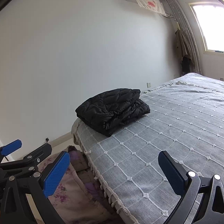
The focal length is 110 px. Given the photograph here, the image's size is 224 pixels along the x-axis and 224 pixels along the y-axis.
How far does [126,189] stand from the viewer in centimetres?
19.6

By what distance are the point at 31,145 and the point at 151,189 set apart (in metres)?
1.67

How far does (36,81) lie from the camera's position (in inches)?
40.87

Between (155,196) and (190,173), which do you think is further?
(155,196)

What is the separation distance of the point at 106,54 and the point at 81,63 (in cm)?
35.8

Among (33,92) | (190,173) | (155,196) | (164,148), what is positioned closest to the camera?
(190,173)

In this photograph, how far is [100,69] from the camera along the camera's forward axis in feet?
4.40

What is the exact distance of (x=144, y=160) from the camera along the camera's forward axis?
263 millimetres

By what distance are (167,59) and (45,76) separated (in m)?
2.13

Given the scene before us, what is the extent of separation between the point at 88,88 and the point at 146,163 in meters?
1.26

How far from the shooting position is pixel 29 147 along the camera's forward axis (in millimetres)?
1182

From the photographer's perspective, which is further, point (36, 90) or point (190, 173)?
point (36, 90)

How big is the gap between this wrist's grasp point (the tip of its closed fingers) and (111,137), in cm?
26.3

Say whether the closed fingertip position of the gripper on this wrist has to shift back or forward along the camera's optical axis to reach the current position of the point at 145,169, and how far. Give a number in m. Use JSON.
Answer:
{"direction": "forward", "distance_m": 0.110}

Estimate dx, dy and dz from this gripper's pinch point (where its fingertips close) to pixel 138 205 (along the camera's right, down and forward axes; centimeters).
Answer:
(5.2, 14.5, 2.6)

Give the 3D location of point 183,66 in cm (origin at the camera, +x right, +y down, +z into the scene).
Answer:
(149.1, -99.6, 171.1)

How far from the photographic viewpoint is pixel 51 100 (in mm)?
1199

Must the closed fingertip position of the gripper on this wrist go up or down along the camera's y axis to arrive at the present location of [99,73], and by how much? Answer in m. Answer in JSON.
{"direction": "up", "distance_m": 0.563}

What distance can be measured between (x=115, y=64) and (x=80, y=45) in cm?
54.3

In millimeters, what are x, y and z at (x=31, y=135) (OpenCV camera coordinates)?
(-1157, 311, 1168)

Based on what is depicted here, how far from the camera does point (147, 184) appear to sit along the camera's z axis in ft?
0.64

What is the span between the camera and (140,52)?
4.902ft

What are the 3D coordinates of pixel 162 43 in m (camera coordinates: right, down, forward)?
(0.966, -1.360, 1.601)

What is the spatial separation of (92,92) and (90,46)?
635 mm

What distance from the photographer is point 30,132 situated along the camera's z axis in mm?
1150

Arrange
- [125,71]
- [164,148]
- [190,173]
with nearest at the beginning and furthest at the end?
[190,173] → [164,148] → [125,71]
